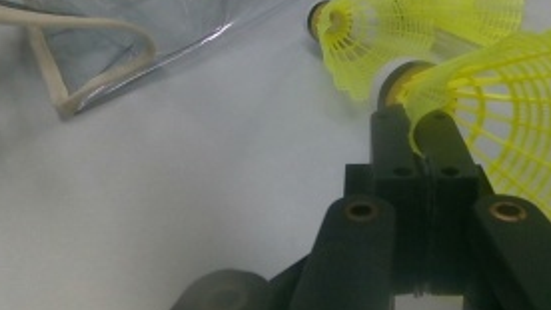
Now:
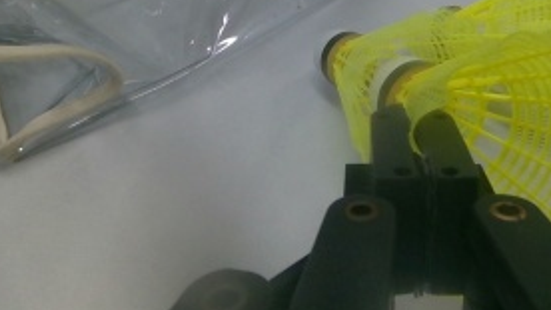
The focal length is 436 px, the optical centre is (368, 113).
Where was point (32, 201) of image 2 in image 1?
[91, 137]
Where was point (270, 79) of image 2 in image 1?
[270, 44]
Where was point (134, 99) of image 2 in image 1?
[164, 64]
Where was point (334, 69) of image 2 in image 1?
[317, 28]
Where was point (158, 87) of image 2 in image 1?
[182, 56]
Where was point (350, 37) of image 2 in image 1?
[328, 3]
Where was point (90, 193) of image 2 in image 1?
[134, 129]
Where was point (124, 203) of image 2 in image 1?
[160, 134]
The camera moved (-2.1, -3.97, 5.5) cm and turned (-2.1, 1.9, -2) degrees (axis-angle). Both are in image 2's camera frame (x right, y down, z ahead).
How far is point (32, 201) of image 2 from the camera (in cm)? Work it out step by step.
In image 1: (91, 137)
Lens distortion: small
Without the rotation = (91, 137) rotated by (2.1, -1.9, 2) degrees = (70, 111)
Parallax in y = 111 - 201 = -90 px
Pixels from centre = 111 - 113 = -2 px
Depth = (focal length · move down - pixels from centre · move ahead) / parallax = (436 · (-3.97) - (-2) · 5.5) / (-90) = (-1730.92 - (-11)) / (-90) = -1719.92 / (-90) = 19.1 cm
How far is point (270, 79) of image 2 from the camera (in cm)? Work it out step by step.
In image 1: (270, 44)
Lens distortion: small
Without the rotation = (270, 44) rotated by (2.1, -1.9, 2) degrees = (257, 23)
Parallax in y = 23 - 79 = -56 px
Pixels from centre = 23 - 113 = -90 px
Depth = (focal length · move down - pixels from centre · move ahead) / parallax = (436 · (-3.97) - (-90) · 5.5) / (-56) = (-1730.92 - (-495)) / (-56) = -1235.92 / (-56) = 22.1 cm
